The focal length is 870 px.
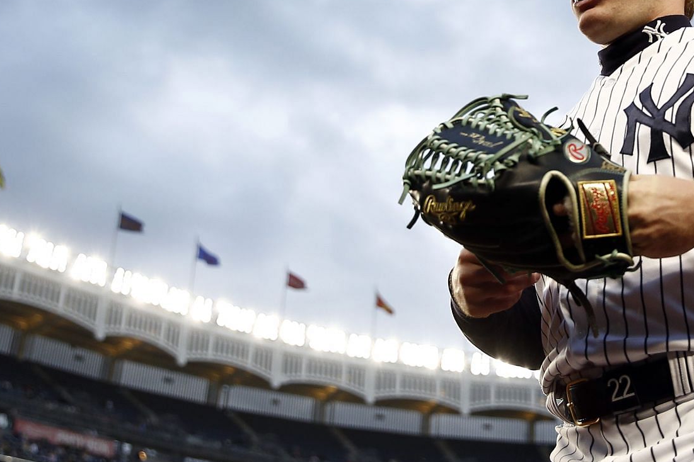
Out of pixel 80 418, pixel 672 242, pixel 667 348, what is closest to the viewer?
pixel 672 242

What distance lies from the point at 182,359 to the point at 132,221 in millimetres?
5943

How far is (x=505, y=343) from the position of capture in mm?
2195

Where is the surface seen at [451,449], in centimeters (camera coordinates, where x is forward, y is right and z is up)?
(4099, 494, -1030)

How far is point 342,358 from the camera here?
3890 cm

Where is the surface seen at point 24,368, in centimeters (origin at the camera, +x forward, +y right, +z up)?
(3437, -1243, -530)

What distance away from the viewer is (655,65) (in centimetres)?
198

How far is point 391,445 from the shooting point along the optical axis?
4064 cm

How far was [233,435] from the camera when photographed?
124ft

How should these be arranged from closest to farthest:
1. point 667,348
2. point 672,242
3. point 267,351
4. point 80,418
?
point 672,242 → point 667,348 → point 80,418 → point 267,351

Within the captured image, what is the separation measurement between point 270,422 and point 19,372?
36.6 feet

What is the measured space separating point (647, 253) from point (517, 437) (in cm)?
4180

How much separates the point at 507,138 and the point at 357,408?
4092 cm

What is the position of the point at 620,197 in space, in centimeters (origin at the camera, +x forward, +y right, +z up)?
(140, 45, 6)

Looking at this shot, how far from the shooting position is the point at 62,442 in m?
30.6

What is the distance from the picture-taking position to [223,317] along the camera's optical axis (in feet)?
123

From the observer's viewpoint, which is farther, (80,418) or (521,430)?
(521,430)

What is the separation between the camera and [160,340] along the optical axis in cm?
3503

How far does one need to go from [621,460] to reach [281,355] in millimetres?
36653

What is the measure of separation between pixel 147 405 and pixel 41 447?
7.72 m

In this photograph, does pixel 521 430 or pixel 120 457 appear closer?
pixel 120 457

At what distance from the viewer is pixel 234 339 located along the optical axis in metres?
37.0
